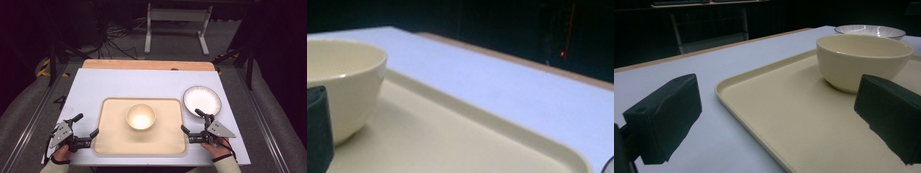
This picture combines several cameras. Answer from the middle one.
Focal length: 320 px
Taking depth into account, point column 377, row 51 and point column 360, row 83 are 7 centimeters apart.
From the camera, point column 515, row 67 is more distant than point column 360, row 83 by 28 centimeters.
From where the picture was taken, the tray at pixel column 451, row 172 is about 22 centimeters away.
